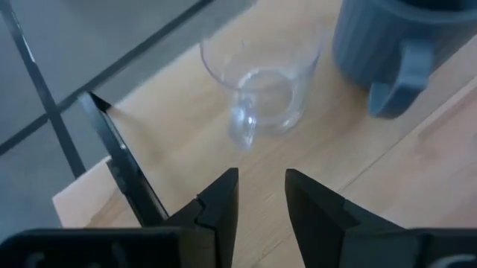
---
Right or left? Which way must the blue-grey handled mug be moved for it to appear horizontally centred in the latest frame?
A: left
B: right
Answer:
A
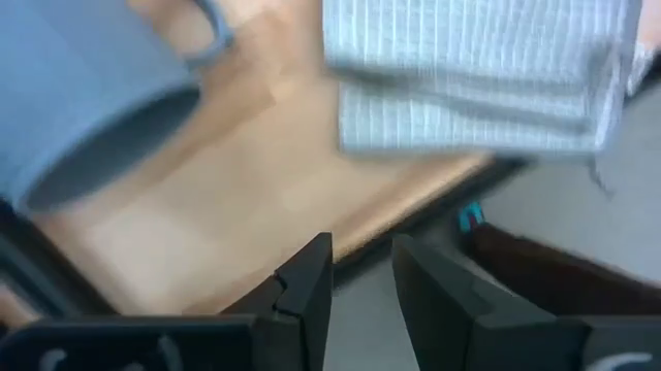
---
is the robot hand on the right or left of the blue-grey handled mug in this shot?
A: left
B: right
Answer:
B
